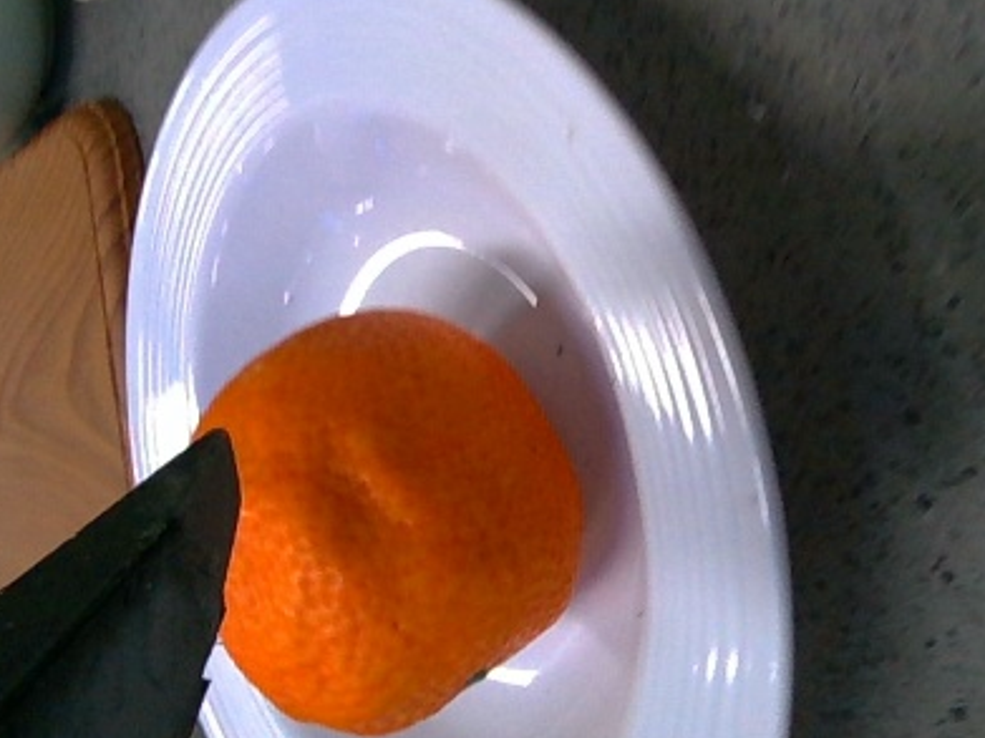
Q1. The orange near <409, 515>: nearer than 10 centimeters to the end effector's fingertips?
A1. Yes.

